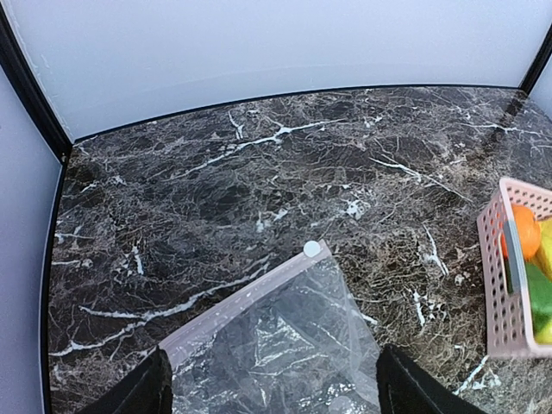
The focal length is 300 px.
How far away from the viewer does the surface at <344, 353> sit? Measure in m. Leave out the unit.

0.261

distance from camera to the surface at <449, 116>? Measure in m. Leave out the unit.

0.469

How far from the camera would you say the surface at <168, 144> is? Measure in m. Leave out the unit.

0.419

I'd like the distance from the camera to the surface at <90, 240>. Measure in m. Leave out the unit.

0.330

